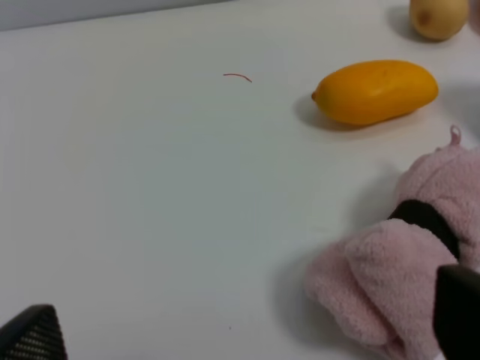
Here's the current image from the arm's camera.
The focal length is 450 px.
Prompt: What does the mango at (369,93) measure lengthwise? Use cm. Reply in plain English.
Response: That's around 10.9 cm.

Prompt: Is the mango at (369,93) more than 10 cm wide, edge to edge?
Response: No

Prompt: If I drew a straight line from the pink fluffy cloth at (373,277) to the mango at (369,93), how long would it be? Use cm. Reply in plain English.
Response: ~20.5 cm

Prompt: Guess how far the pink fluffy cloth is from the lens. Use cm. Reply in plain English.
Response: That's 26.8 cm.

